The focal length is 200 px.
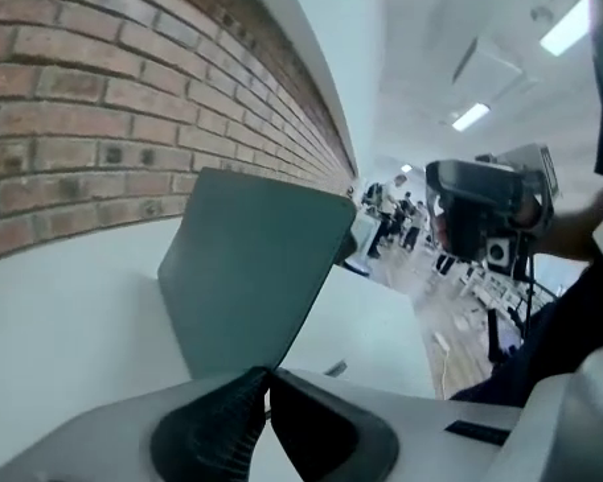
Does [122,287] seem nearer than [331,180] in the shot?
Yes

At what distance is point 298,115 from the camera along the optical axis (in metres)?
0.965

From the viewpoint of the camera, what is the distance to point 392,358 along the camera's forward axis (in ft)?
0.760

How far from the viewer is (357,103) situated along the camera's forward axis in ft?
4.966

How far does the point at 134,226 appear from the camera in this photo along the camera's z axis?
0.345 meters

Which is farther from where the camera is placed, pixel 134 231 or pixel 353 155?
pixel 353 155

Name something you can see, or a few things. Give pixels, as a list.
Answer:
- cover [246, 285]

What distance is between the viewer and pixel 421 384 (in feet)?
0.646

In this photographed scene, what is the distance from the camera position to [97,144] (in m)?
0.233

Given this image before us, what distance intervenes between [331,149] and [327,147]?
172mm

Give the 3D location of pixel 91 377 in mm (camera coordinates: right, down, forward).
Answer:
(-152, 97, 77)

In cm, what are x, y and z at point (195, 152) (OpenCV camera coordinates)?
(-27.1, -24.4, 46.9)

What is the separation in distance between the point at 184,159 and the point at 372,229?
205.4 centimetres

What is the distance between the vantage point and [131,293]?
174 mm

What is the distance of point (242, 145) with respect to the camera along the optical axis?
653 millimetres

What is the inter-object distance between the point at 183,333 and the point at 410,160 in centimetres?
588.6

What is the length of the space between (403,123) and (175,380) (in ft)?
17.362
